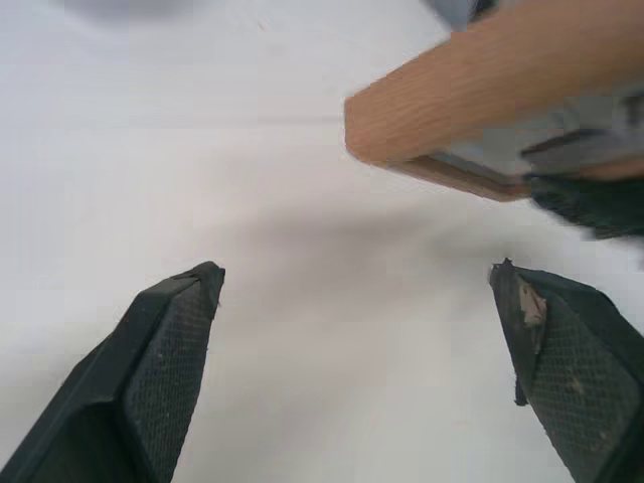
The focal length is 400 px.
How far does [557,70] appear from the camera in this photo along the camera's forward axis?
0.074 m

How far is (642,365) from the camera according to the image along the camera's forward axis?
0.193ft

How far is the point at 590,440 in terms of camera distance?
66 mm

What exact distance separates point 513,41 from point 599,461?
76mm

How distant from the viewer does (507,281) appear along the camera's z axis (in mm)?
93

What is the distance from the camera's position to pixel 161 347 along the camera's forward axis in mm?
68

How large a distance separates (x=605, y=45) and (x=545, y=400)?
0.220 feet

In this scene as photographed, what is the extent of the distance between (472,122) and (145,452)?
0.294ft

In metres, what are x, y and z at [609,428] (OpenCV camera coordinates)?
(0.045, 0.029, 0.062)

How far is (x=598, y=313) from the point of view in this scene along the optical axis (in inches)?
2.73

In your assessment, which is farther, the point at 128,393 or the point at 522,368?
the point at 522,368

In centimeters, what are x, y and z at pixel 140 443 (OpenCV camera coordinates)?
(-2.8, 3.1, 6.1)

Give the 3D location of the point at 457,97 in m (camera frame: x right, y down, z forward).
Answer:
(0.029, -0.031, 0.085)

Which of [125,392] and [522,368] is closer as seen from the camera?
[125,392]

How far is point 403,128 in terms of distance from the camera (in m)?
0.096

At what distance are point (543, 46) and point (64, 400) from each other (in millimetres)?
100

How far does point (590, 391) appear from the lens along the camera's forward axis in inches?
2.58

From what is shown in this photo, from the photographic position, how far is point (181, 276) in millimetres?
92

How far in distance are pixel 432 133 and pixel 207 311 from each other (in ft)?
0.224
